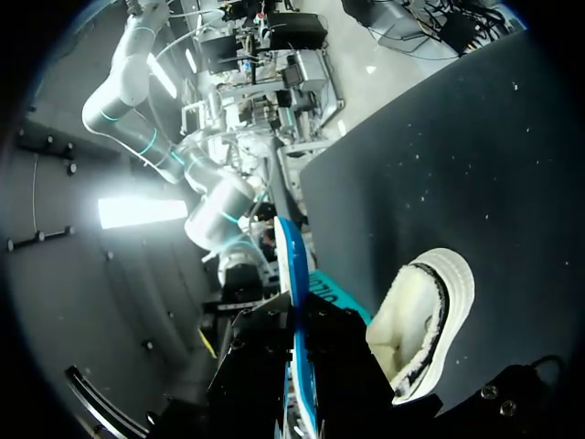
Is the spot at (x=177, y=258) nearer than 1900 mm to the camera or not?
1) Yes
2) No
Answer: 2)
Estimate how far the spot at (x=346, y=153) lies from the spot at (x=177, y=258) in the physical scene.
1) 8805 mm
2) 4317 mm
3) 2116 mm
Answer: 2)
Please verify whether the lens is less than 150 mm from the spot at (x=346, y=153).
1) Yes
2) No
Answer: 2)
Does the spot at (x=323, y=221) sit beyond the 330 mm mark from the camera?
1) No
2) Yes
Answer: 2)
